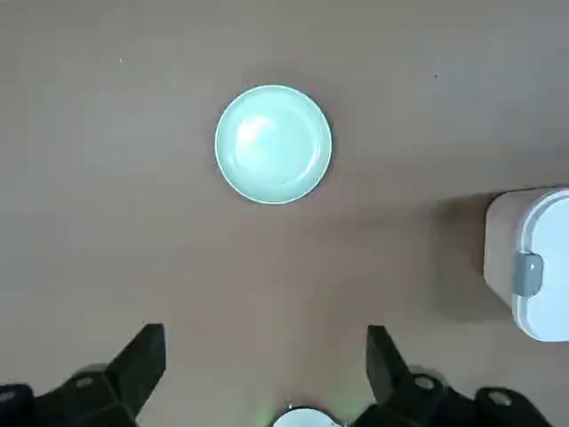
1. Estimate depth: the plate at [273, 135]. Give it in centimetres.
Roughly 60.3 centimetres from the viewpoint.
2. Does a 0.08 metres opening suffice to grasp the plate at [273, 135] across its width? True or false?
false
